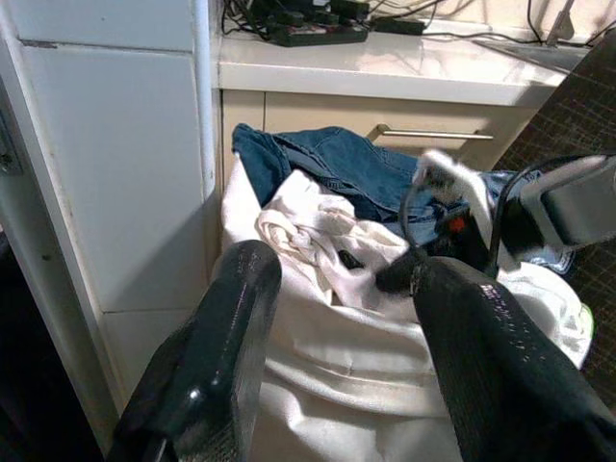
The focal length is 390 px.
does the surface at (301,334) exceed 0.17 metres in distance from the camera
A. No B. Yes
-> B. Yes
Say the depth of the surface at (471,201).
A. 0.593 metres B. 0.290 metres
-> B. 0.290 metres
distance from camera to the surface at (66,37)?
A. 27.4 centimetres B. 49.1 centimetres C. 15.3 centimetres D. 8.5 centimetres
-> A. 27.4 centimetres
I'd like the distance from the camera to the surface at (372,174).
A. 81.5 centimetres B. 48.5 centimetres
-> B. 48.5 centimetres
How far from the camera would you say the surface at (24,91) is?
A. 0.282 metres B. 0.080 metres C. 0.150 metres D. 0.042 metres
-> A. 0.282 metres
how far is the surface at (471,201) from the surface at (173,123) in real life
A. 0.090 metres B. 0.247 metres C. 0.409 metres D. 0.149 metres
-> B. 0.247 metres
